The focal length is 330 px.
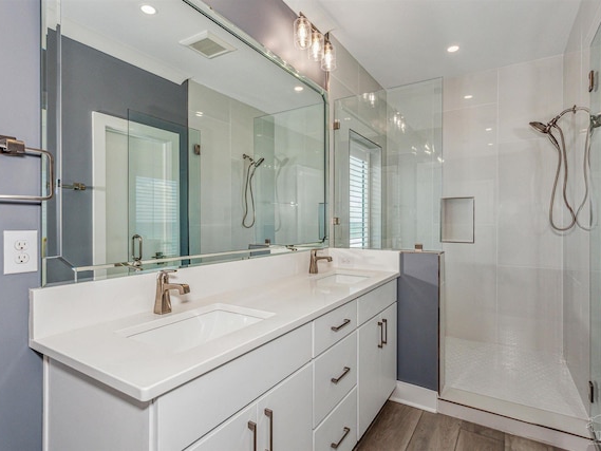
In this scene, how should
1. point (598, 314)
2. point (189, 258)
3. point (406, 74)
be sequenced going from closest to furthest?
point (189, 258)
point (598, 314)
point (406, 74)

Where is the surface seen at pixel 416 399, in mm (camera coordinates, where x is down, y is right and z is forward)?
(1144, 765, 2118)

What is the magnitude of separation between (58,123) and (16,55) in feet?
0.65

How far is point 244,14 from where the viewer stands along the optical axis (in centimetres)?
171

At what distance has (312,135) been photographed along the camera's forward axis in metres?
2.32

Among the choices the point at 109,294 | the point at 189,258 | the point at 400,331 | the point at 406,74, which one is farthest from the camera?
the point at 406,74

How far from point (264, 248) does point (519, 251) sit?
7.80ft

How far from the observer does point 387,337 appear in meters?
2.00

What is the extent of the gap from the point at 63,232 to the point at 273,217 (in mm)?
1085

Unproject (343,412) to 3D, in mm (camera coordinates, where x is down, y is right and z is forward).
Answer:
(863, 202, 1498)

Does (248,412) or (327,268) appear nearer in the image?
(248,412)

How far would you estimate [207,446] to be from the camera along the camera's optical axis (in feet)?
2.71

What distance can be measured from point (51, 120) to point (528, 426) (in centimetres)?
263

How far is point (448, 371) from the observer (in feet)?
8.08

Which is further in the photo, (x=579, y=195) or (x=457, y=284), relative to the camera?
(x=457, y=284)

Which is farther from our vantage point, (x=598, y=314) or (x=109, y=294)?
(x=598, y=314)

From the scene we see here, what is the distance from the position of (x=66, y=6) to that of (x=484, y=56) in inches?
116

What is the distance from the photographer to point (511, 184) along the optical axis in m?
2.88

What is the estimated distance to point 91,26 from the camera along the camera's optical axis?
1.09 m

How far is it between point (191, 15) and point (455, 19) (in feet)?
5.95

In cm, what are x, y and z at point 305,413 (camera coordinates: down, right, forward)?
(70, 2, 121)

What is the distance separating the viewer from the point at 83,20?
107cm

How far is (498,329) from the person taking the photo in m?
2.97
